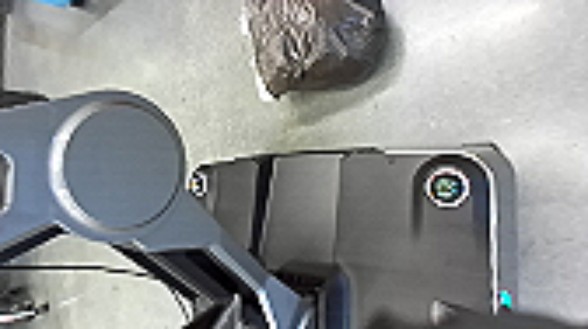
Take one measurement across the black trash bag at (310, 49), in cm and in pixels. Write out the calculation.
Actual size ≈ 28.2 cm
Edge pixels: (257, 49), (379, 49)
Size in pixels = 379 − 257 = 122 px
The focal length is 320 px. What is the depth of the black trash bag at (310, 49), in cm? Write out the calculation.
Depth = focal length × actual size ÷ size in pixels = 320 × 28.2 ÷ 122 = 74.0 cm
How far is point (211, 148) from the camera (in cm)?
114.4
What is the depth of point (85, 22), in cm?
183.1
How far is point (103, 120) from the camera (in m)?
0.257
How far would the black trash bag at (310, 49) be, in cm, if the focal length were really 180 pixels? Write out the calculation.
Depth = focal length × actual size ÷ size in pixels = 180 × 28.2 ÷ 122 = 41.6 cm
